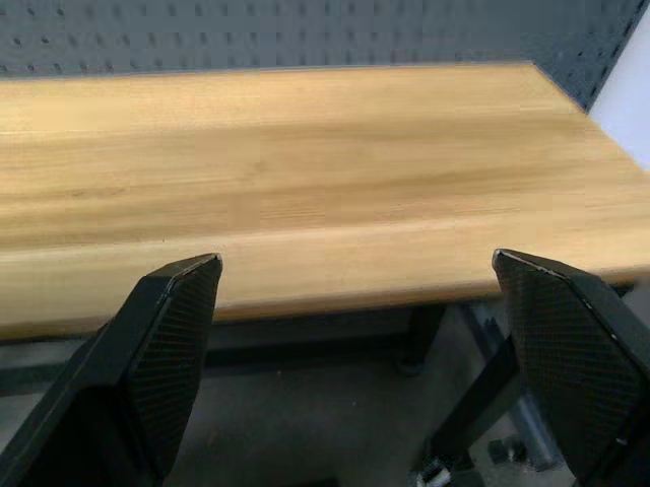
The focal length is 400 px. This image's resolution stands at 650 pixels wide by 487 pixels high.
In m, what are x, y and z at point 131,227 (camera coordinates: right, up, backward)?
(-0.113, 0.009, -0.240)

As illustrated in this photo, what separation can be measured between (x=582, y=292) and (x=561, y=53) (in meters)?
0.551

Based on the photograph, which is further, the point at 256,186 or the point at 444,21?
the point at 444,21

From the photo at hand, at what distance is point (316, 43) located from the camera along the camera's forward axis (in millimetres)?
433

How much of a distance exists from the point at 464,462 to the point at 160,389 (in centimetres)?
82.7

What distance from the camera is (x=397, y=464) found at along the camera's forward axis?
0.787 m

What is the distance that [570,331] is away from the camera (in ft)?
0.237

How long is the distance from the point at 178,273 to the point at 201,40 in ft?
1.360

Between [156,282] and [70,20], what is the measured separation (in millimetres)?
447

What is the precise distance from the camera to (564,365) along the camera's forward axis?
74 millimetres

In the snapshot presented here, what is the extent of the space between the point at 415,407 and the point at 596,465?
0.852m

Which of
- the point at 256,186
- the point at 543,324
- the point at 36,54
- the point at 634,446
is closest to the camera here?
the point at 634,446

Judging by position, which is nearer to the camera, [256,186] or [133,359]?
[133,359]

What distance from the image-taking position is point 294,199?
0.254 metres

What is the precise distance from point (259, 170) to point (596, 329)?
237 millimetres

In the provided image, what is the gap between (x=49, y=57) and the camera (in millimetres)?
411

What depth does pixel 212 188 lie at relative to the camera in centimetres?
26.4

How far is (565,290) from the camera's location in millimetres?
74

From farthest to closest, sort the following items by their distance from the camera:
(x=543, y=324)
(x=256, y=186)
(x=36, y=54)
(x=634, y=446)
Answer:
(x=36, y=54) → (x=256, y=186) → (x=543, y=324) → (x=634, y=446)

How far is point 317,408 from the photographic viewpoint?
834 mm

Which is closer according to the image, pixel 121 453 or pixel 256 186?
pixel 121 453

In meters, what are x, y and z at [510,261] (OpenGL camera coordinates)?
(0.046, -0.004, -0.095)

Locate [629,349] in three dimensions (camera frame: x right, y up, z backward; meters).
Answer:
(0.048, -0.016, -0.061)
